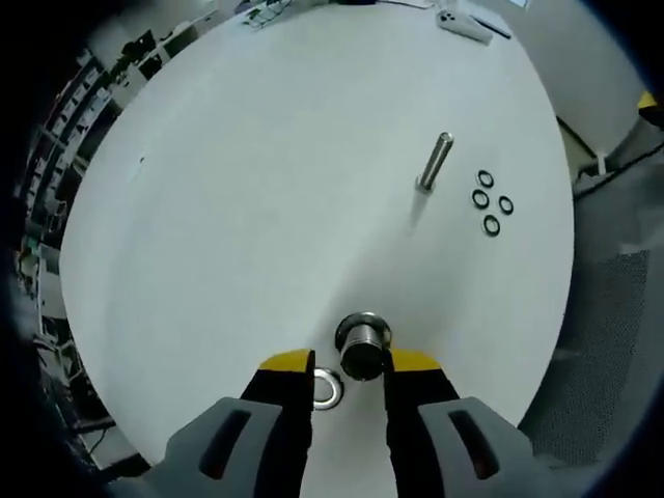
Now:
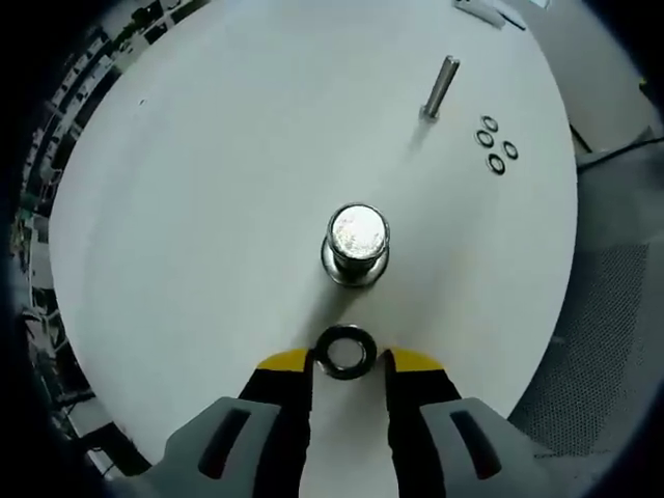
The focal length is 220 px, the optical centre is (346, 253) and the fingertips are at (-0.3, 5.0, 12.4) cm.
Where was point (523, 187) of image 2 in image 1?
[519, 241]
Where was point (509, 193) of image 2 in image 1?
[506, 251]
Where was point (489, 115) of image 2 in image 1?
[484, 169]
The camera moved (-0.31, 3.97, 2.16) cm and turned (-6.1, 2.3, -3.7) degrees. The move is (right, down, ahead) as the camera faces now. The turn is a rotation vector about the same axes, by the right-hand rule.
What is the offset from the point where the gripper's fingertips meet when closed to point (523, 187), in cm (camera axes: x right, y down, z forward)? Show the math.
Match in image 1: (519, 241)
Lens distortion: too large to triangulate
Depth ≈ 13.7 cm
Right of the camera ≈ 15.1 cm
Down from the camera ≈ -5.7 cm
From the fingertips = (right, down, depth) - fingertips = (15.1, -5.7, 13.7) - (-0.3, 5.0, 12.4) = (15.4, -10.7, 1.3) cm
Would the fingertips close on that exact spot? no
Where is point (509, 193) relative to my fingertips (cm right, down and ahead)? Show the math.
Match in image 1: (506, 251)
Lens distortion: too large to triangulate
Depth ≈ 13.6 cm
Right of the camera ≈ 13.1 cm
Down from the camera ≈ -4.8 cm
From the fingertips = (right, down, depth) - fingertips = (13.1, -4.8, 13.6) - (-0.3, 5.0, 12.4) = (13.4, -9.8, 1.2) cm
Would the fingertips close on that exact spot? no
